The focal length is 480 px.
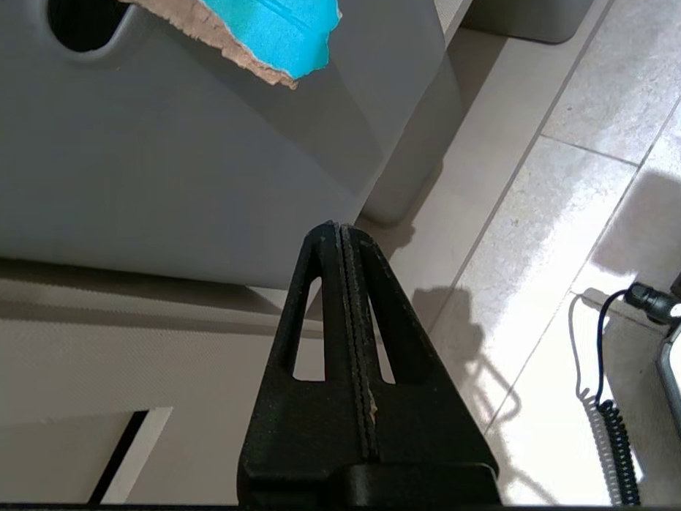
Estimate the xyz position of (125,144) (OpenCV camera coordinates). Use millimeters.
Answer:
(-84, -43, 178)

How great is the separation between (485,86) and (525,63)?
64 mm

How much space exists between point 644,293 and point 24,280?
52.7cm

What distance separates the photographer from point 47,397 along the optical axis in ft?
0.601

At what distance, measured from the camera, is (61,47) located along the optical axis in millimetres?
142

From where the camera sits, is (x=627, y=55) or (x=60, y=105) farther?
(x=627, y=55)

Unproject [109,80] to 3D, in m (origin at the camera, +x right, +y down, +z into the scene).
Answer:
(-0.081, -0.061, 0.160)

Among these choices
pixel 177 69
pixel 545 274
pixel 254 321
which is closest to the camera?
pixel 177 69

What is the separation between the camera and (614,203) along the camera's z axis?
0.710 m

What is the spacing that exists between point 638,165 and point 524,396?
1.192 ft

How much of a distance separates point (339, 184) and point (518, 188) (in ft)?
1.688

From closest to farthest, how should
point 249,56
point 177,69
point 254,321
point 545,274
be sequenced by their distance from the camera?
point 249,56 → point 177,69 → point 254,321 → point 545,274

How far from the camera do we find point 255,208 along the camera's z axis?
0.878 feet

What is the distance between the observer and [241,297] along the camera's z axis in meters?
0.318

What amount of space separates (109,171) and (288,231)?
14.4cm

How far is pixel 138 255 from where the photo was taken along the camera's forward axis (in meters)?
0.212

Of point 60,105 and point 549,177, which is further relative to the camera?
point 549,177

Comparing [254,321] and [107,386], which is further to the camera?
[254,321]

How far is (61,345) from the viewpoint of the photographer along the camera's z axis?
181mm

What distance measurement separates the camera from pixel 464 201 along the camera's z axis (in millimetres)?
760

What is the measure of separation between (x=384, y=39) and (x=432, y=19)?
61 mm

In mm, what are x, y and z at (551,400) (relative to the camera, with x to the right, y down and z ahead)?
(296, 205, 698)

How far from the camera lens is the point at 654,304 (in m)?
0.488
